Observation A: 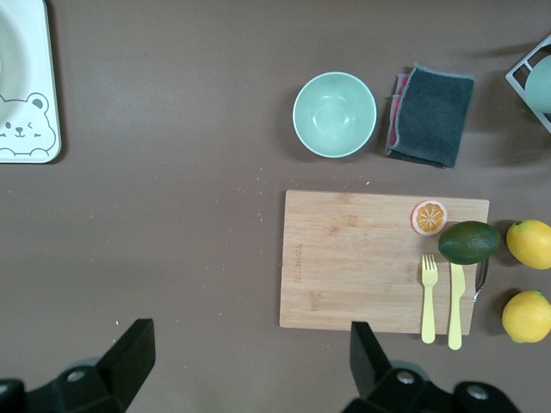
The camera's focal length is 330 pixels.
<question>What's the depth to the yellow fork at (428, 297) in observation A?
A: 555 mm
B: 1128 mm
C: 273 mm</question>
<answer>A</answer>
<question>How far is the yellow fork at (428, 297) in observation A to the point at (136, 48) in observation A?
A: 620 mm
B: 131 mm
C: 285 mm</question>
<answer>A</answer>
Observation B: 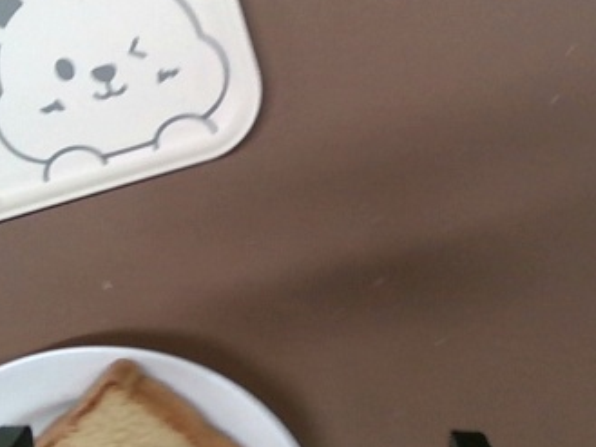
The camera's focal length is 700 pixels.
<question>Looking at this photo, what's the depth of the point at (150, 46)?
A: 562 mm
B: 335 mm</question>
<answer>B</answer>
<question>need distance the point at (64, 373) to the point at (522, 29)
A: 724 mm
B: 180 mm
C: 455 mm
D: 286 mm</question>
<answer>D</answer>
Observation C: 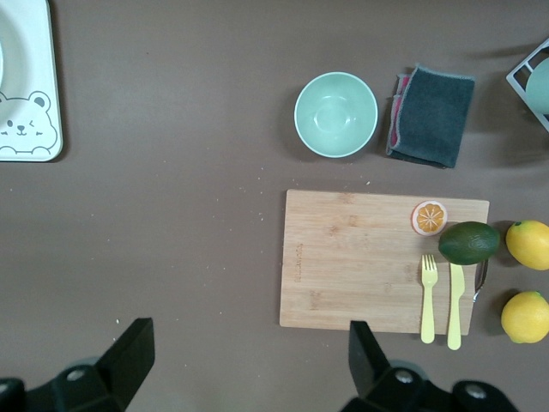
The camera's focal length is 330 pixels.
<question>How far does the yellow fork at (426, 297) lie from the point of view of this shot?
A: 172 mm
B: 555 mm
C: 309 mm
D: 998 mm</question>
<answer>B</answer>
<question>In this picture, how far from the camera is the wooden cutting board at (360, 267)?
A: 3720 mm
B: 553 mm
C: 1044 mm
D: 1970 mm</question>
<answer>B</answer>
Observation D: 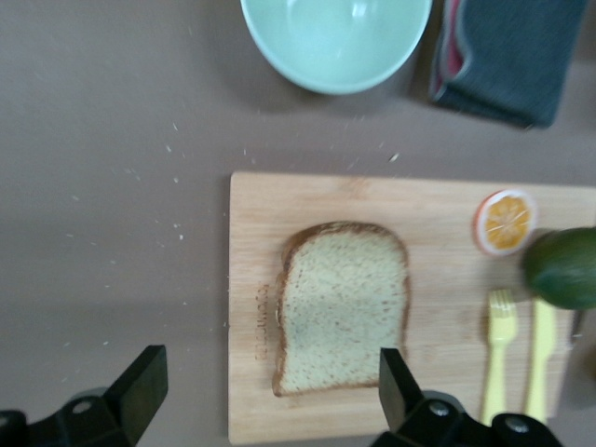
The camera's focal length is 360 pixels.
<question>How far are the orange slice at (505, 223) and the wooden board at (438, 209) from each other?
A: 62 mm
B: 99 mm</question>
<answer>A</answer>
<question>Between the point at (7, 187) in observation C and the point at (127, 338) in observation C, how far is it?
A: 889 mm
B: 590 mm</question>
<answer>B</answer>
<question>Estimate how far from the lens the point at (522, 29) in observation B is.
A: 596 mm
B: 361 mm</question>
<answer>B</answer>
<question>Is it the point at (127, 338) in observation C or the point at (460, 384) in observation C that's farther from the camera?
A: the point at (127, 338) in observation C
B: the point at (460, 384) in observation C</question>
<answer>A</answer>
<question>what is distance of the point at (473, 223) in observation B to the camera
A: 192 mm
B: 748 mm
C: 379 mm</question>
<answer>C</answer>
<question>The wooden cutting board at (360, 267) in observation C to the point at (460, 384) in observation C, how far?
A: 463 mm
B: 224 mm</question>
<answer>A</answer>
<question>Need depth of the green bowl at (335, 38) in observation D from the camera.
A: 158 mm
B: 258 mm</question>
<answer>B</answer>
